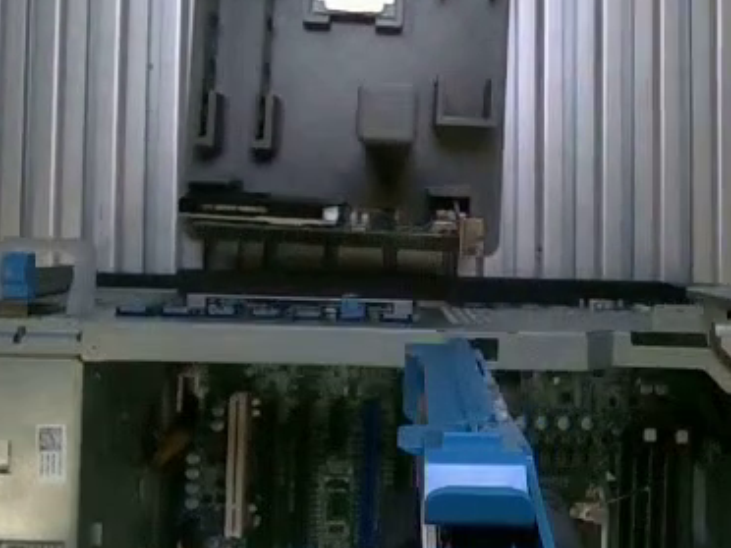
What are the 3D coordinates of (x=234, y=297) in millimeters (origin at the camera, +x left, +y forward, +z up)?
(81, 495, -14)

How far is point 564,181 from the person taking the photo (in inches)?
19.95

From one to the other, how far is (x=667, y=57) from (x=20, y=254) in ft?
1.340

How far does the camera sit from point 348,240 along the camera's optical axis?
0.494 m

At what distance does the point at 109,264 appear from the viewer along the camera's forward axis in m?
0.512

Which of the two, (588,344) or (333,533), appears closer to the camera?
(588,344)

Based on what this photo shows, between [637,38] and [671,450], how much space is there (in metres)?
0.271

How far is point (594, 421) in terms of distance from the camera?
0.491m

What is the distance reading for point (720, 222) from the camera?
503 millimetres

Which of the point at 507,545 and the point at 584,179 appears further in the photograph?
the point at 584,179

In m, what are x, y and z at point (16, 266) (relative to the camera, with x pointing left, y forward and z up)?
(0.154, 0.352, 0.004)

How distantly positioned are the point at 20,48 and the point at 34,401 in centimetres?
27.1

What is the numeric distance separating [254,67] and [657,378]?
0.326 m

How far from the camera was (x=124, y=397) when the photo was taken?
15.83 inches

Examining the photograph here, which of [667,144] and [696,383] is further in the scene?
[667,144]

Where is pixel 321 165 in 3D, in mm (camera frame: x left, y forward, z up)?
(28, 496, 70)

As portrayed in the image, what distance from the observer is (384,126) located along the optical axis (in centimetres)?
36.4

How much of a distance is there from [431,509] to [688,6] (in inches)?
19.34

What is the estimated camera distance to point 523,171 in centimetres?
50.5

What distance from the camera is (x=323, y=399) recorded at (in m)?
0.496

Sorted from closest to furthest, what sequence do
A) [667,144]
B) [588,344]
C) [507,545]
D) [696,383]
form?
[507,545] < [588,344] < [696,383] < [667,144]

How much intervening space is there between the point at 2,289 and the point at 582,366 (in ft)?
0.849

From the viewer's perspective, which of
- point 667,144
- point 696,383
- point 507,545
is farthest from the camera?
point 667,144
